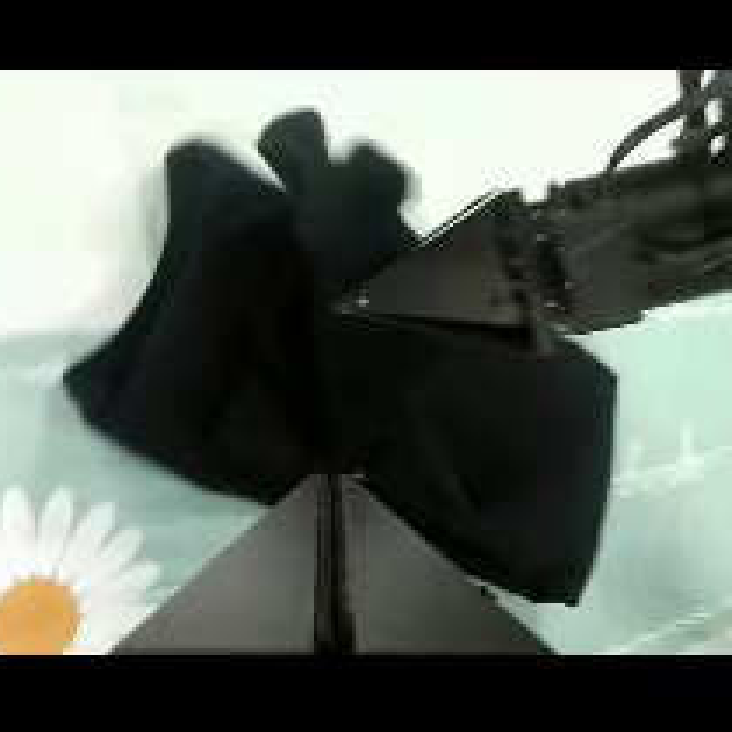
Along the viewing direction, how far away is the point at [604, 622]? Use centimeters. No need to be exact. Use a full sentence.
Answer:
Along the camera's viewing axis, the point at [604, 622] is 57 cm out.
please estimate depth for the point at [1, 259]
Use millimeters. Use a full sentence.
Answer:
The range from the camera to the point at [1, 259] is 385 mm.
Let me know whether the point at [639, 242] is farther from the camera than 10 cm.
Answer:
Yes
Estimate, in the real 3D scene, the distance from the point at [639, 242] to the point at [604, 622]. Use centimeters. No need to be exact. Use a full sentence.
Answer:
The straight-line distance between the point at [639, 242] and the point at [604, 622] is 33 cm.
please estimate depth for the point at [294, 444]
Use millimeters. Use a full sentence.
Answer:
The point at [294, 444] sits 450 mm from the camera.
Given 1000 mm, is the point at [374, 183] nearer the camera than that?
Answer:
Yes
